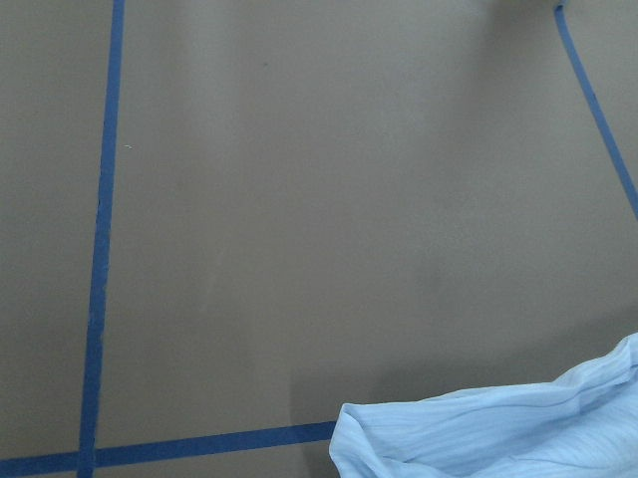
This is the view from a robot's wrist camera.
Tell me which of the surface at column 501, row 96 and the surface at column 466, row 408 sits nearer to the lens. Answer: the surface at column 466, row 408
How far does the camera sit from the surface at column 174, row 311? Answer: ~11.8 in
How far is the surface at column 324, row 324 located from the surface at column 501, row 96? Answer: ~9.8 in
